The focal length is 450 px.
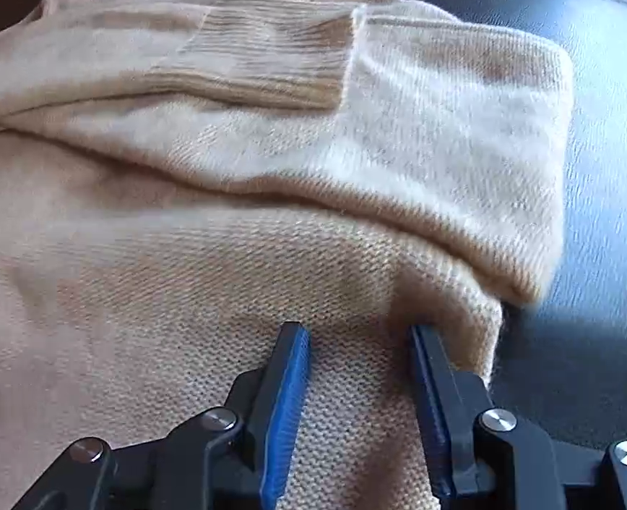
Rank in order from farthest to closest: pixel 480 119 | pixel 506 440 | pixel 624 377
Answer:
pixel 480 119 → pixel 624 377 → pixel 506 440

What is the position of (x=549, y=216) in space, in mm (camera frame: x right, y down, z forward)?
(78, -12, 132)

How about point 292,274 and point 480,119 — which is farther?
point 480,119

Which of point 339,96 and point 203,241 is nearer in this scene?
point 203,241

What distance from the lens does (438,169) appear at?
0.142 m

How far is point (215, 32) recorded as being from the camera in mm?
195

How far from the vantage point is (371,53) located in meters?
0.186

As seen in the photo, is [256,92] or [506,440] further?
[256,92]

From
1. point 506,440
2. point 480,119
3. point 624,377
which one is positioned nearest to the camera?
point 506,440

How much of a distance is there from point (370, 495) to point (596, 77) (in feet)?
0.839

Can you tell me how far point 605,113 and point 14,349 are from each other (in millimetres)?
293

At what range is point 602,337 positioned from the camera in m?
0.130

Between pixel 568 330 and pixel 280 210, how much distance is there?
0.106 meters

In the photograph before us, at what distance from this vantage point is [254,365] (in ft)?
0.395

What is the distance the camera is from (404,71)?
178 millimetres

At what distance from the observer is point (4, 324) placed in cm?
13.3

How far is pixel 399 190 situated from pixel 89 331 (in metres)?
0.110

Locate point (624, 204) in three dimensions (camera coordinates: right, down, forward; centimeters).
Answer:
(13.5, -2.0, 15.9)

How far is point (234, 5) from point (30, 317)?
0.182 meters

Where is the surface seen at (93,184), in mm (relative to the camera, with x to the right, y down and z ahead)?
(-93, -27, 170)

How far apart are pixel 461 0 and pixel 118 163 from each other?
262 mm

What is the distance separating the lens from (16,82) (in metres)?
0.195

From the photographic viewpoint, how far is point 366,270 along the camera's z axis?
12.5cm
